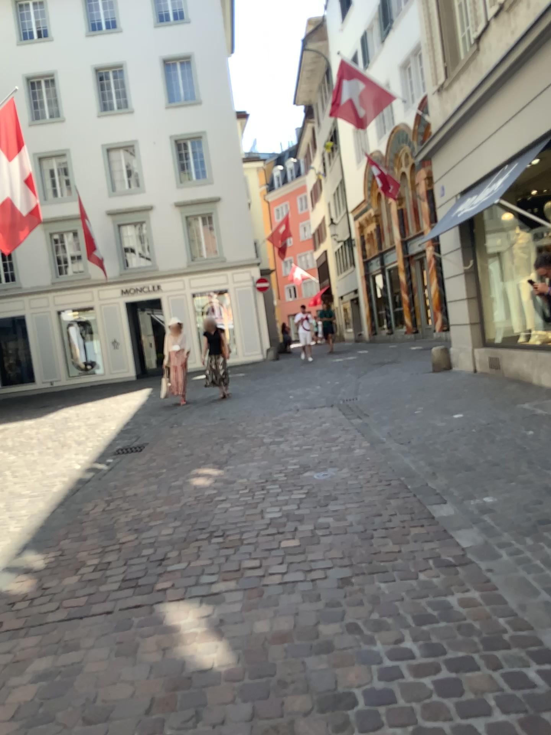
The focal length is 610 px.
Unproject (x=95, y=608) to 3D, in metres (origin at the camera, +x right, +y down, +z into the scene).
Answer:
(-0.89, 1.19, 2.98)

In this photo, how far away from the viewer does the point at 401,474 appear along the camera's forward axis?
476 cm

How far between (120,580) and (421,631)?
1.68 metres

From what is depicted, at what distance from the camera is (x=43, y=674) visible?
2.42 m

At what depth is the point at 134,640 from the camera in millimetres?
2582

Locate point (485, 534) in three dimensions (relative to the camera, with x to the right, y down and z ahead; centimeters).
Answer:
(115, 93, 335)

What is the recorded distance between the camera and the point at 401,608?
260 centimetres

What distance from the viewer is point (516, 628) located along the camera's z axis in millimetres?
2367

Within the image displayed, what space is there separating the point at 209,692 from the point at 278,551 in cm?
128

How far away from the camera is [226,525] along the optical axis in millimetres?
3920

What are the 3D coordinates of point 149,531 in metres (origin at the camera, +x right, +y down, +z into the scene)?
(-0.84, 1.10, 4.03)

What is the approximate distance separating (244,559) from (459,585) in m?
1.15

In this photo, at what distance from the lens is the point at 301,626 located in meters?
2.53

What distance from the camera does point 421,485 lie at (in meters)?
4.40

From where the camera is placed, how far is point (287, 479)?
4.88m
